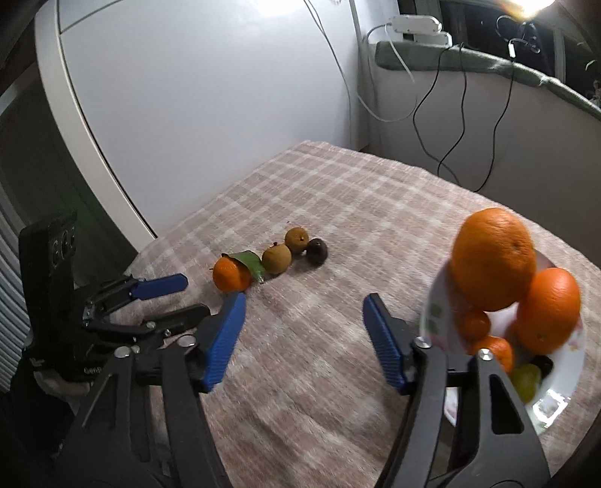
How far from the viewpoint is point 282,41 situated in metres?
0.319

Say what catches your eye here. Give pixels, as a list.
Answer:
- plate (564,379)

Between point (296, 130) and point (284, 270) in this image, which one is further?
point (296, 130)

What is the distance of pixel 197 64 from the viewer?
0.251 metres

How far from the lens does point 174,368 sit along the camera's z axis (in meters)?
0.057

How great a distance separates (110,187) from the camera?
0.240 metres

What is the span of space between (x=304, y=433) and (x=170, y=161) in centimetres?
37.4

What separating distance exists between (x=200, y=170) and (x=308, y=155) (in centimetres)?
18.7

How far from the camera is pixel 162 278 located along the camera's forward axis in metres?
0.195

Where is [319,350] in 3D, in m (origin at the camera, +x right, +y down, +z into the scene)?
(0.013, 0.087, 0.162)

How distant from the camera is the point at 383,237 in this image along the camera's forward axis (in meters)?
0.231

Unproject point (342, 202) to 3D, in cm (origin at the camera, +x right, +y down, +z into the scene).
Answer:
(5.0, -4.2, 28.2)

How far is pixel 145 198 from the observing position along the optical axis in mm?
296

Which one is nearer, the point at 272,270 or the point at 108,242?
the point at 272,270

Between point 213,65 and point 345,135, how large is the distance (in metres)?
0.390

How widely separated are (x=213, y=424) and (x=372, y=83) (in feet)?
2.371

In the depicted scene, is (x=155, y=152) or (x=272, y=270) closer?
(x=272, y=270)

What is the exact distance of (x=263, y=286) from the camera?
0.217 metres
